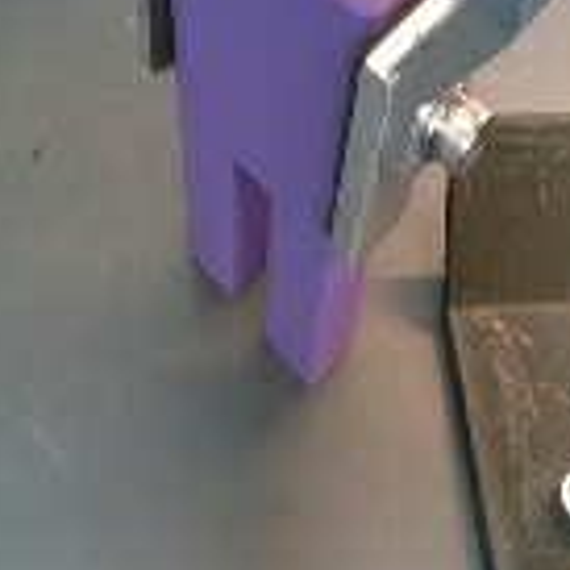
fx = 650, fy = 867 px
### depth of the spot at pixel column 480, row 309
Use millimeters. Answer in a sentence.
The spot at pixel column 480, row 309 sits 195 millimeters from the camera.

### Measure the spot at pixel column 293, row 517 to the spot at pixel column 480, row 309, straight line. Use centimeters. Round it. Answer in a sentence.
The Euclidean distance from the spot at pixel column 293, row 517 to the spot at pixel column 480, row 309 measures 7 centimeters.

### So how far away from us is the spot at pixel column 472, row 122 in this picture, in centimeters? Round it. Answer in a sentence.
The spot at pixel column 472, row 122 sits 12 centimeters from the camera.

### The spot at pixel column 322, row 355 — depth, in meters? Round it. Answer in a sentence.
The distance from the camera to the spot at pixel column 322, row 355 is 0.19 meters.

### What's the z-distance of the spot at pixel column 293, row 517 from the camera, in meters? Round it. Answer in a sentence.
The camera is separated from the spot at pixel column 293, row 517 by 0.17 meters.

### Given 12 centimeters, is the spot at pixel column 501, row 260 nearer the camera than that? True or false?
False

